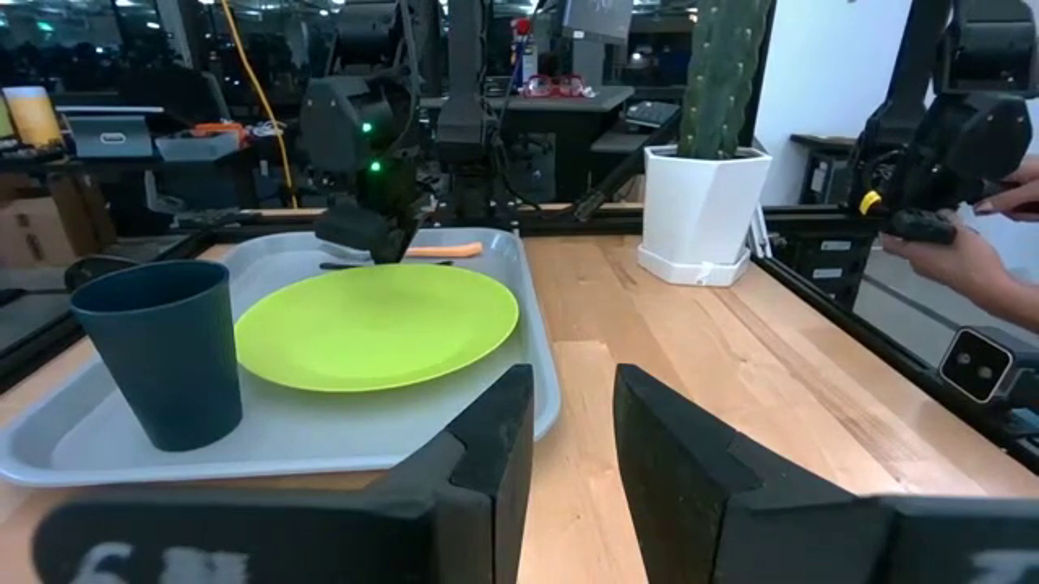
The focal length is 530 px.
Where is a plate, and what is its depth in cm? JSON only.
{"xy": [374, 326], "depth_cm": 48.6}
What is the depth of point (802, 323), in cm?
49.6
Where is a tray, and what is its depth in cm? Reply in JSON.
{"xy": [73, 443], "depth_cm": 33.9}
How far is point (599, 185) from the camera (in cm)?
77.0
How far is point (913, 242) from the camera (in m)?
0.448
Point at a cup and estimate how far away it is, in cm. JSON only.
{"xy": [168, 375], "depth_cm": 30.6}
